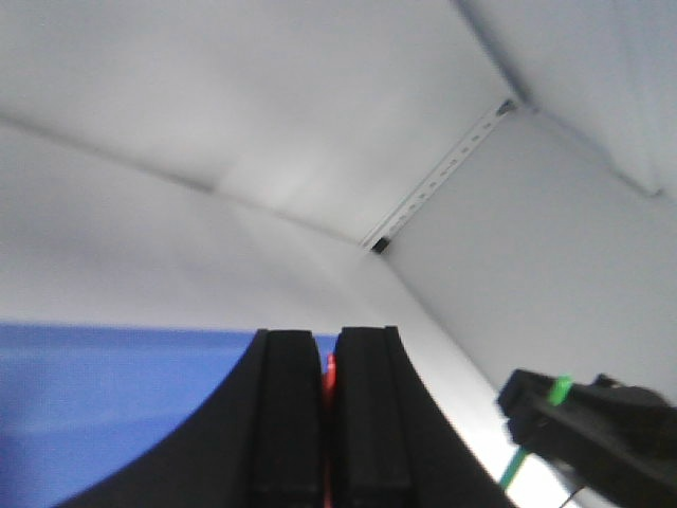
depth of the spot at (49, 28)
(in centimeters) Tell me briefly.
The distance between the lens and the spot at (49, 28) is 32.1 cm.
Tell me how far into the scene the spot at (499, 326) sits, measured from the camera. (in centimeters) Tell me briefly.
The spot at (499, 326) appears at a camera distance of 71.9 cm.
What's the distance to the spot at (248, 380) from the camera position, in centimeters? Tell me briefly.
The spot at (248, 380) lies at roughly 8.7 cm from the camera.
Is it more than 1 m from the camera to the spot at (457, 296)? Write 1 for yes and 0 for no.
0
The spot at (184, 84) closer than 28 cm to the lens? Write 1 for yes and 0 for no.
0
